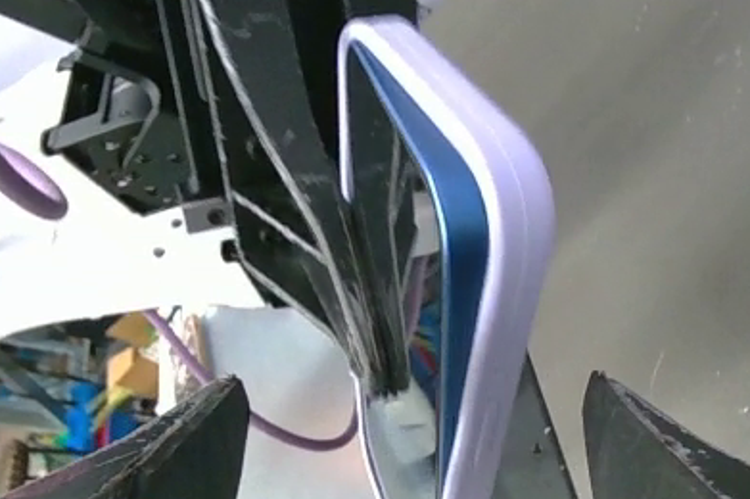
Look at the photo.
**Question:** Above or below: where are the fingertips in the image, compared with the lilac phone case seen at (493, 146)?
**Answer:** Below.

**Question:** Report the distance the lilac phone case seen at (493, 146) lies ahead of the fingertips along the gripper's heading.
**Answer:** 0.009 m.

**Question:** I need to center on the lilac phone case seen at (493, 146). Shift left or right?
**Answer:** Right.

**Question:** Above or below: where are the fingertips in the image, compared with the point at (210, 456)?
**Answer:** Above.

